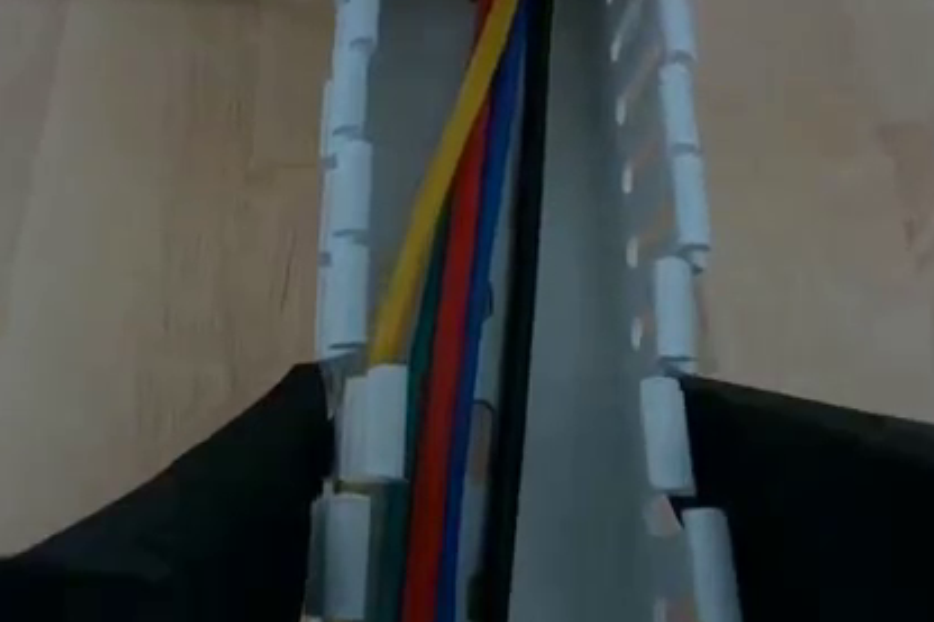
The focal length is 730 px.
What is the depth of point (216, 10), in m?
0.148
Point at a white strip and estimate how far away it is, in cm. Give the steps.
Location: (661, 396)
Opposite edges: (659, 377), (672, 493)
Apparent size = sqrt((672 - 659)^2 + (493 - 377)^2) = 117 px
Physical size ≈ 1.4 cm
Depth = focal length * physical size / apparent size = 730 * 1.4 / 117 = 8.7 cm
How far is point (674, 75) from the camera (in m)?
0.107
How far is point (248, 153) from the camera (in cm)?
13.7
